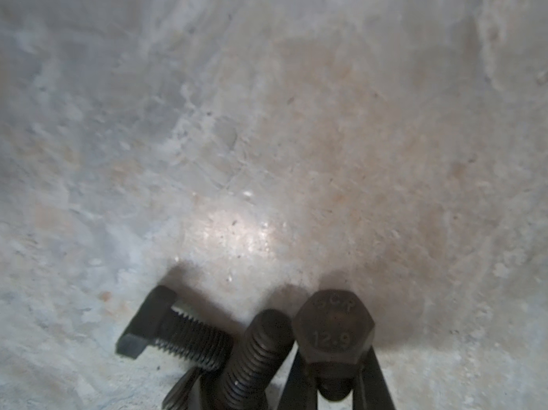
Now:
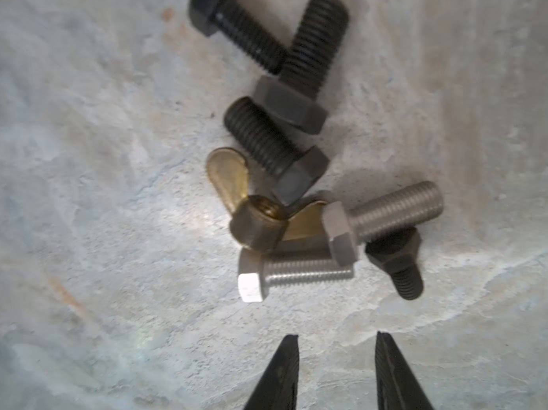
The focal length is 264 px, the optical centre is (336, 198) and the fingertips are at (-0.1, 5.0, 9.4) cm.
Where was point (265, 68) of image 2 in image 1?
[206, 364]
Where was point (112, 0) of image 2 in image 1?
[46, 282]
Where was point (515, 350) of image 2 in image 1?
out of view
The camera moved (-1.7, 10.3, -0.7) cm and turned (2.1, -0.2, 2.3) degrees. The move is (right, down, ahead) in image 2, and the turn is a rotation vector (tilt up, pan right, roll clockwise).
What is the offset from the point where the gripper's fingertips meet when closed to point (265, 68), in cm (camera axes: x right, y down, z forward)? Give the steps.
In image 1: (206, 364)
Lens distortion: small
Without the rotation = (206, 364) rotated by (-2.1, 0.2, -2.3) degrees = (211, 383)
Parallax in y = 383 - 68 = 315 px
Pixels from centre = 383 - 198 = 185 px
Depth = (focal length · move down - pixels from centre · move ahead) / parallax = (264 · 10.3 - 185 · (-0.7)) / 315 = (2719.2 - (-129.5)) / 315 = 2848.7 / 315 = 9.0 cm
Right of the camera ≈ -2.4 cm
Down from the camera ≈ -4.2 cm
From the fingertips = (right, down, depth) - fingertips = (-2.4, -4.2, 9.0) - (-0.1, 5.0, 9.4) = (-2.3, -9.2, -0.4) cm
Is that point where the fingertips would close? no
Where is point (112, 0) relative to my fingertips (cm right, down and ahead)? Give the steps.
In image 1: (46, 282)
Lens distortion: small
Without the rotation = (46, 282) rotated by (-2.1, 0.2, -2.3) degrees = (48, 304)
Parallax in y = 304 - 0 = 304 px
Pixels from centre = 304 - 198 = 106 px
Depth = (focal length · move down - pixels from centre · move ahead) / parallax = (264 · 10.3 - 106 · (-0.7)) / 304 = (2719.2 - (-74.2)) / 304 = 2793.4 / 304 = 9.2 cm
Right of the camera ≈ -7.8 cm
Down from the camera ≈ -6.5 cm
From the fingertips = (right, down, depth) - fingertips = (-7.8, -6.5, 9.2) - (-0.1, 5.0, 9.4) = (-7.7, -11.5, -0.2) cm
Is that point where the fingertips would close? no
